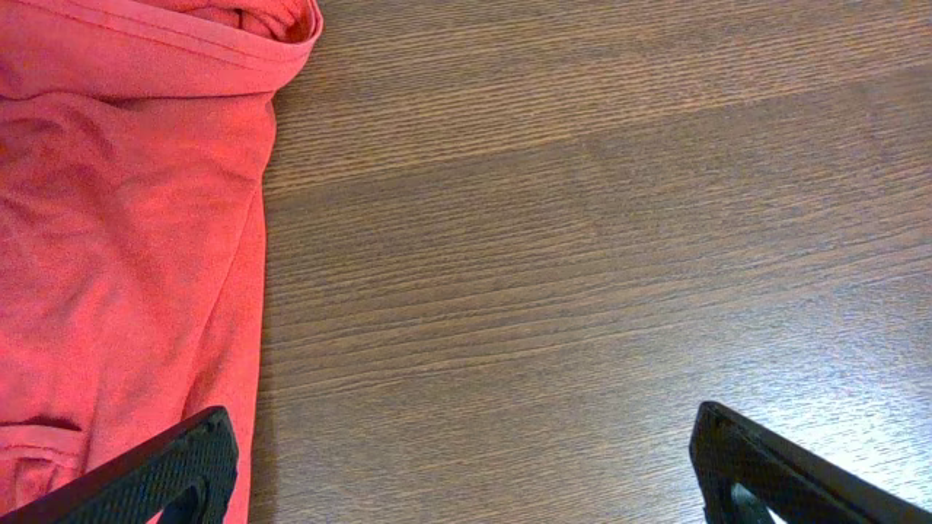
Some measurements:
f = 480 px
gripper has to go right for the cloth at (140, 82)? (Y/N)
N
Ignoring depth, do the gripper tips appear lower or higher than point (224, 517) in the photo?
higher
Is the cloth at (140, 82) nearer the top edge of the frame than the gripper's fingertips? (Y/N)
Y
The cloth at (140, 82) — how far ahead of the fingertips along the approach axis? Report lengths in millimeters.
154mm
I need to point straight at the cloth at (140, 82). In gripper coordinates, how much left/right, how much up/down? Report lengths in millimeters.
147mm left; 53mm up
